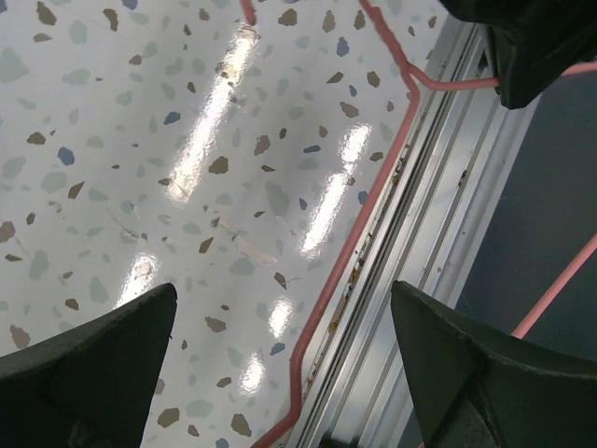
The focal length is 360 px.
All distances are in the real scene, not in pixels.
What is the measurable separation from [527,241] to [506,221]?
3.3 cm

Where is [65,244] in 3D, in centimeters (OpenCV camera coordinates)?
(-20.6, 1.5, 31.0)

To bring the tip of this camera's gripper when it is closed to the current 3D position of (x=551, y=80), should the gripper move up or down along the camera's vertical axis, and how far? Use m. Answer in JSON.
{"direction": "up", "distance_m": 0.095}

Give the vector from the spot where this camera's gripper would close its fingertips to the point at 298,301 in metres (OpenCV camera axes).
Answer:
(0.002, 0.047, 0.200)

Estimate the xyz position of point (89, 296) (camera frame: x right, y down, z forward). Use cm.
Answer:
(-18.8, 6.1, 31.5)

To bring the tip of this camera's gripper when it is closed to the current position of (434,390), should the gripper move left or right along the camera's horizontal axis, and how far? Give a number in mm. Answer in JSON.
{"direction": "right", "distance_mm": 45}

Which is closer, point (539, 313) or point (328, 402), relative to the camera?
point (328, 402)

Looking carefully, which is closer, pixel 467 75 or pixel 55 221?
pixel 55 221

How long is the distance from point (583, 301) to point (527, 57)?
0.360m

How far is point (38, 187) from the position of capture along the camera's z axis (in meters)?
0.305

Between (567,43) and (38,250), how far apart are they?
0.384m

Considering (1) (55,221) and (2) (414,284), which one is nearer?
(1) (55,221)

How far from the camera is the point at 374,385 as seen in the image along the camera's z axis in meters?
0.363

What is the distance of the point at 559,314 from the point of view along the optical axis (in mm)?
393

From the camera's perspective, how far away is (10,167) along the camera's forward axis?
0.301 m

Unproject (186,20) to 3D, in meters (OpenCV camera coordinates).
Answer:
(-0.106, -0.185, 0.322)

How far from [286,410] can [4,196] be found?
1.028 ft

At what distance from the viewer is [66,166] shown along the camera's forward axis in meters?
0.308

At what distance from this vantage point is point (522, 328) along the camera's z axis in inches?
15.21

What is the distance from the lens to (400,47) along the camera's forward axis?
357 millimetres

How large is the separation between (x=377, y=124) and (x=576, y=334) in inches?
12.64

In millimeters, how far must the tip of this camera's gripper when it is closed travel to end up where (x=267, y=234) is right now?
195

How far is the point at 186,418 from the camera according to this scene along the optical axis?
0.333 metres

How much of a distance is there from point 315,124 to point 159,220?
6.63 inches

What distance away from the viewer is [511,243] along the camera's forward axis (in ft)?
1.251

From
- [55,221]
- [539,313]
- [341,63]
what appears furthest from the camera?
[539,313]

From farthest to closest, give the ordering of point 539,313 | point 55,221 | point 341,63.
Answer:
point 539,313
point 341,63
point 55,221
